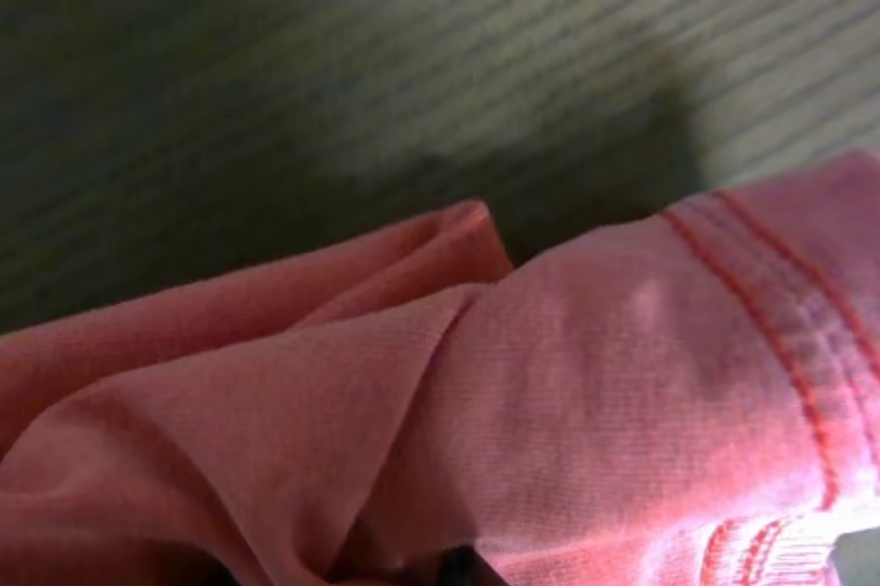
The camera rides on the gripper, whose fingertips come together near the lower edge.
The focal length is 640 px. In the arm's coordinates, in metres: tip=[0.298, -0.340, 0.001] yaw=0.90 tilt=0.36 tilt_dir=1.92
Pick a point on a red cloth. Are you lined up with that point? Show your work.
Red cloth: pixel (660, 405)
Going straight down, the gripper lands at: (345, 583)
Offset right in the image ≈ 0.030 m
Offset up in the image ≈ 0.031 m
Image right, in the arm's axes = (cos(yaw), sin(yaw)) = (cos(0.90), sin(0.90)) = (0.622, 0.783)
Image up, in the arm's axes = (-sin(yaw), cos(yaw)) = (-0.783, 0.622)
Move = offset right × image right + offset up × image up = 0.030 × (0.622, 0.783) + 0.031 × (-0.783, 0.622) = (-0.006, 0.043) m
New position = tip + move = (0.298, -0.340) + (-0.006, 0.043) = (0.292, -0.297) m
Length of the move = √((-0.006)² + 0.043²) = 0.043 m
Lined up (within 0.02 m)? 0.043 ≥ 0.02, so no
